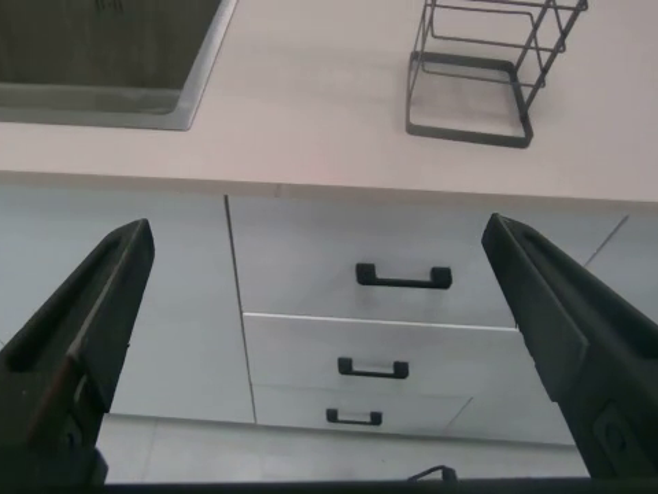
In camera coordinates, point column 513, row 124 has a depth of 45.0 centimeters.
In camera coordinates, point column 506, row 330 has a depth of 58.2 centimeters.
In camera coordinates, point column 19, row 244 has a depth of 42.9 centimeters.
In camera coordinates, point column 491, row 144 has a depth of 43.1 centimeters.
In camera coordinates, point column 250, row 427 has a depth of 93.4 centimeters.
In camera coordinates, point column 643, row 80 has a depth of 50.4 centimeters.
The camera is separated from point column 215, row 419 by 85.0 centimeters.
